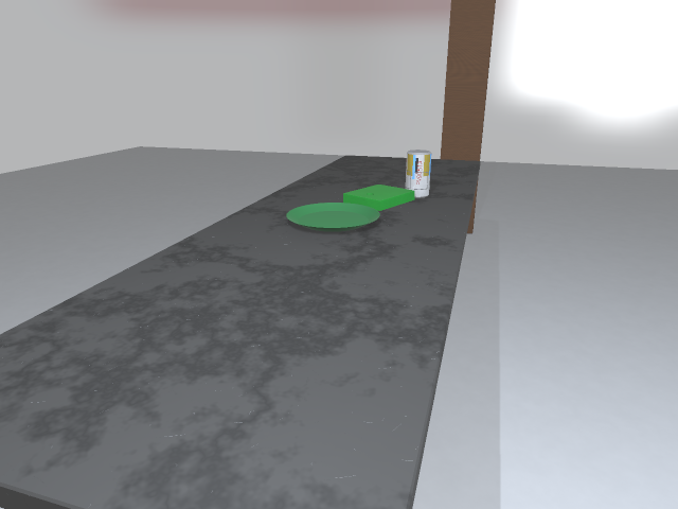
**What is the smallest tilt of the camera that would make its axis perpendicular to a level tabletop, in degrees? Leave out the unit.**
70

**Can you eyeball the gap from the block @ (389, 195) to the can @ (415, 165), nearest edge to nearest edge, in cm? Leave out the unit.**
1.3

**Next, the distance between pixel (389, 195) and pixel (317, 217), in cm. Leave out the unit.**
22.2

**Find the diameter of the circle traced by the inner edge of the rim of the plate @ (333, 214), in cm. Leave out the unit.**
20.9

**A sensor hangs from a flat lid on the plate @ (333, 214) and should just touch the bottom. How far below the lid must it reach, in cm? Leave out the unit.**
1.4

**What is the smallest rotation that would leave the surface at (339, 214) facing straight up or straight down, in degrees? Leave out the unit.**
2

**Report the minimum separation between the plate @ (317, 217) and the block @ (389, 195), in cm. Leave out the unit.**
4.1

